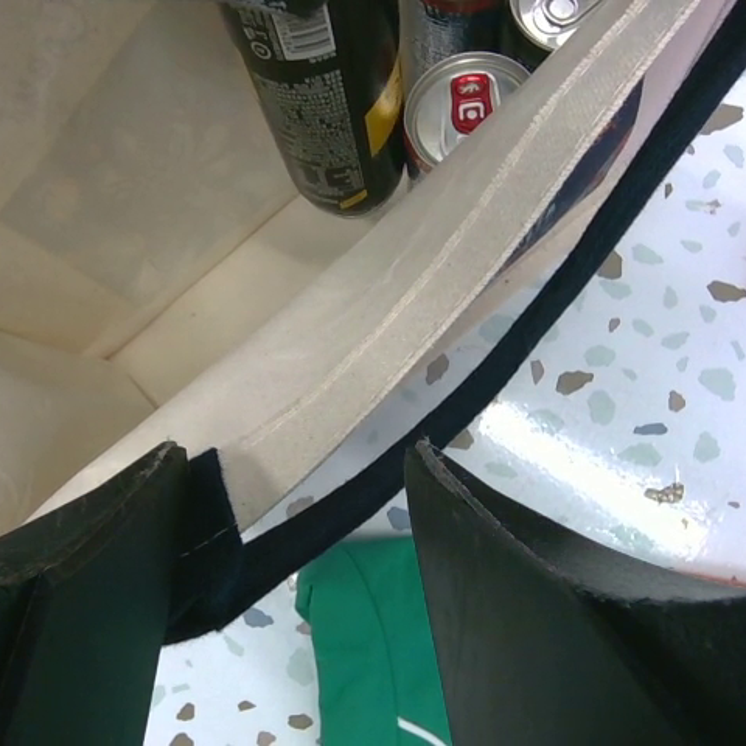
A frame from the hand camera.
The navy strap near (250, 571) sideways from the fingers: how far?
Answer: 1.0 centimetres left
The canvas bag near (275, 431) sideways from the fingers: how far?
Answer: 0.4 centimetres left
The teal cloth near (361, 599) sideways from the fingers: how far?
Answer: 3.3 centimetres right
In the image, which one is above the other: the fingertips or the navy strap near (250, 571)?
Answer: the fingertips
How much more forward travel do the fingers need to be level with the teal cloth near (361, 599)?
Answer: 3.5 centimetres
